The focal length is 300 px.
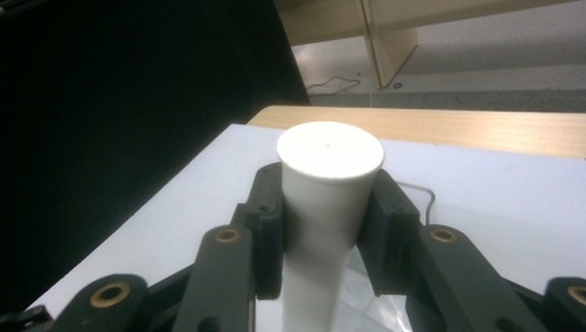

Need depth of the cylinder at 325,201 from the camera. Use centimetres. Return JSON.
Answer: {"estimate_cm": 8}
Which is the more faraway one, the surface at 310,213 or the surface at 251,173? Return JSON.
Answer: {"estimate": "surface at 251,173"}
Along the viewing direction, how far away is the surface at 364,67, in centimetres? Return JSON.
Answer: {"estimate_cm": 218}
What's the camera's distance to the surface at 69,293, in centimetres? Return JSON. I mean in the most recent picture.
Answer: {"estimate_cm": 40}
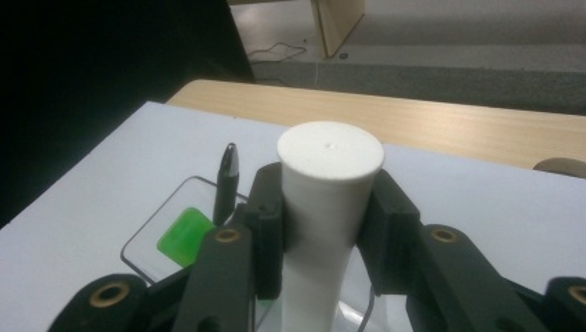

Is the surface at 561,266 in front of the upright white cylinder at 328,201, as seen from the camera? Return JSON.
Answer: {"estimate": false}
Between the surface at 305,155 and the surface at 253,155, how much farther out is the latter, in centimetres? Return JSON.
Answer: {"estimate_cm": 26}
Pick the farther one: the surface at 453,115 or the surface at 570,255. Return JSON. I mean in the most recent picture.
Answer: {"estimate": "surface at 453,115"}
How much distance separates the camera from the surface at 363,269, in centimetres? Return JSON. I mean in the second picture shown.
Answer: {"estimate_cm": 23}
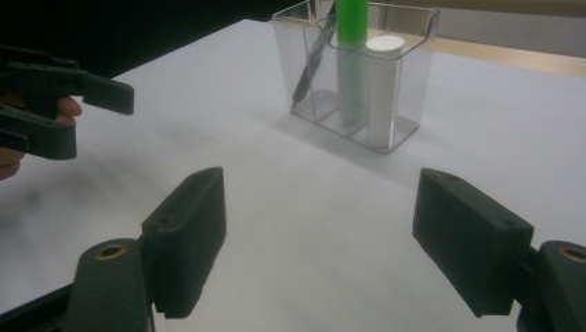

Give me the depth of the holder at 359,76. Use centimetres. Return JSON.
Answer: {"estimate_cm": 23}
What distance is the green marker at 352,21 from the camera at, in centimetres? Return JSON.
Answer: {"estimate_cm": 23}
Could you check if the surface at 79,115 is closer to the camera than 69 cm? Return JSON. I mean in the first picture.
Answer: {"estimate": false}
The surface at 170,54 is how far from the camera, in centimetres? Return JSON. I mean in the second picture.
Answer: {"estimate_cm": 110}
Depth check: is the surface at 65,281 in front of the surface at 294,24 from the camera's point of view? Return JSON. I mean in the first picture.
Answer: {"estimate": true}
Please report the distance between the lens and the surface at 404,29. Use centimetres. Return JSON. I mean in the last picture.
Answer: {"estimate_cm": 24}
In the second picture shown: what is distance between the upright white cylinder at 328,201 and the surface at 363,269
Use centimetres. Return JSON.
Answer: {"estimate_cm": 17}
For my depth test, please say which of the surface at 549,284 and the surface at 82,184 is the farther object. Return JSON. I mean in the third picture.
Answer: {"estimate": "surface at 82,184"}
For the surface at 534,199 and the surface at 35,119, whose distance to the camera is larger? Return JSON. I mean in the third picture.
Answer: {"estimate": "surface at 534,199"}
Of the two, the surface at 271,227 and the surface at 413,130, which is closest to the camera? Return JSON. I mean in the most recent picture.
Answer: {"estimate": "surface at 271,227"}
